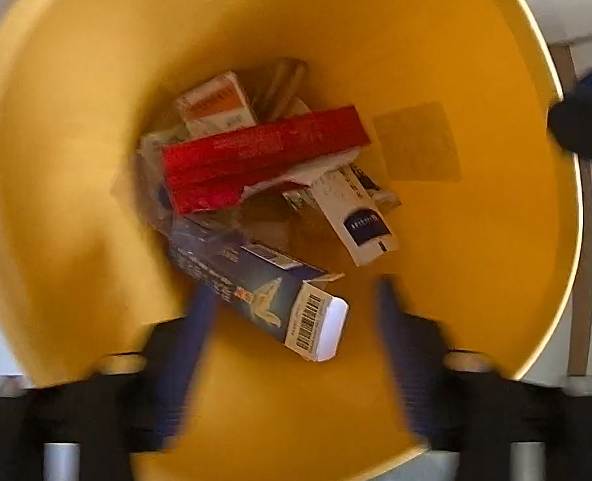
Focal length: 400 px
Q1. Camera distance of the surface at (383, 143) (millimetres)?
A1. I'd estimate 271 mm.

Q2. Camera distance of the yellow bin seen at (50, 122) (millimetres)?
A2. I'd estimate 127 mm.

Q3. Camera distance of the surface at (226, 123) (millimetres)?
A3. I'd estimate 274 mm.

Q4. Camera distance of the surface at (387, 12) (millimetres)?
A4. I'd estimate 174 mm.

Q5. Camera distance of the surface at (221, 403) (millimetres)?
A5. I'd estimate 182 mm.

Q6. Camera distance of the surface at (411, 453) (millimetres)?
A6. I'd estimate 135 mm.

